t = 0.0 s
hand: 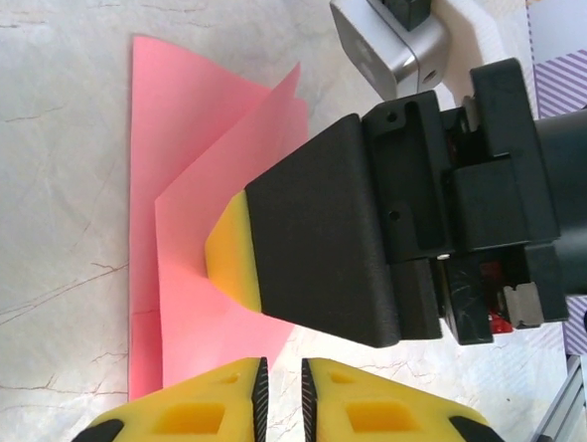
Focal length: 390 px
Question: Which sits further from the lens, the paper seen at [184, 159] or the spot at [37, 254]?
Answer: the paper seen at [184, 159]

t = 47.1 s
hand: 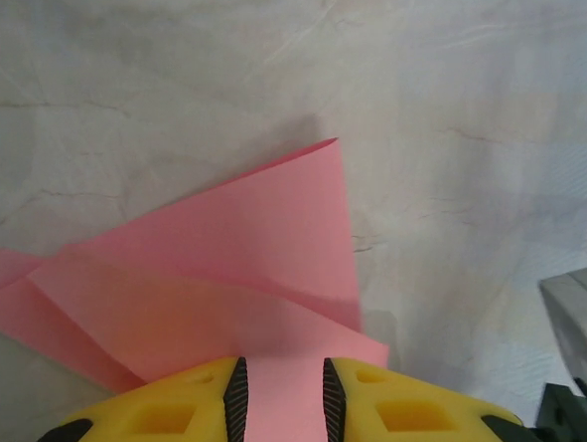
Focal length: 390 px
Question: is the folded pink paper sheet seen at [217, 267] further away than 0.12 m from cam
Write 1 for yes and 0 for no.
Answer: 0

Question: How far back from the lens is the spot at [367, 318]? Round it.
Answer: approximately 0.14 m

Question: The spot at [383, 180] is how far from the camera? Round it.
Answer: approximately 0.13 m

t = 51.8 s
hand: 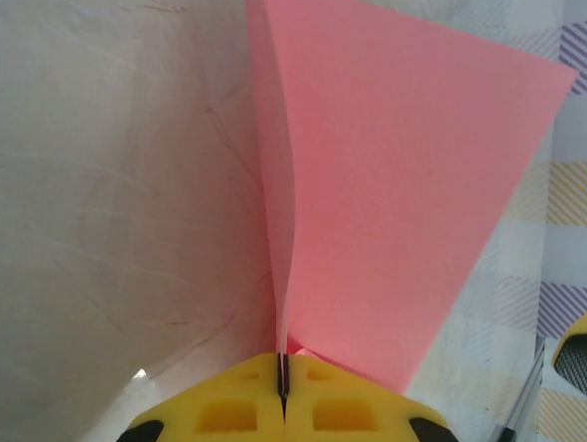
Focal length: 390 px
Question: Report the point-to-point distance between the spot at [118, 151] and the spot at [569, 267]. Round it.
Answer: approximately 0.63 m

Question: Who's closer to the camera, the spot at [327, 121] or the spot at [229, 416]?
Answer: the spot at [229, 416]

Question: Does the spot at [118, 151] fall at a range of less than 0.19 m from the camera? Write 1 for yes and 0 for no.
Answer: 1

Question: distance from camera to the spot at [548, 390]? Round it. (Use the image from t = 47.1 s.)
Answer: approximately 0.17 m

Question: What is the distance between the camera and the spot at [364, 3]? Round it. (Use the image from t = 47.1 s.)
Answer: approximately 0.11 m

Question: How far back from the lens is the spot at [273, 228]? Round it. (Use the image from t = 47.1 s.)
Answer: approximately 0.10 m

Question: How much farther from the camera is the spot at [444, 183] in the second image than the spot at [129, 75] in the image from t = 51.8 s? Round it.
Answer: 0.07 m

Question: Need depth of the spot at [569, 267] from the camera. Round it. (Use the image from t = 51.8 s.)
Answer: approximately 0.54 m

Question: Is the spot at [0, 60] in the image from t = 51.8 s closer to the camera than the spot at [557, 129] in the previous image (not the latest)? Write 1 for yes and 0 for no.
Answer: 1

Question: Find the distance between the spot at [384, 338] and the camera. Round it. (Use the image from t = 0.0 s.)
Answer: approximately 0.09 m

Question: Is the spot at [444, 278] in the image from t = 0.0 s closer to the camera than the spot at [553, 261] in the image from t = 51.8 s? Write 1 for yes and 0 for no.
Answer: 1

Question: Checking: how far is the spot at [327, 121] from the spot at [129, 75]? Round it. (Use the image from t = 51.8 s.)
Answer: approximately 0.07 m

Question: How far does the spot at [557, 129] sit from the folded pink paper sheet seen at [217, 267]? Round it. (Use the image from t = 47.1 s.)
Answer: approximately 0.23 m

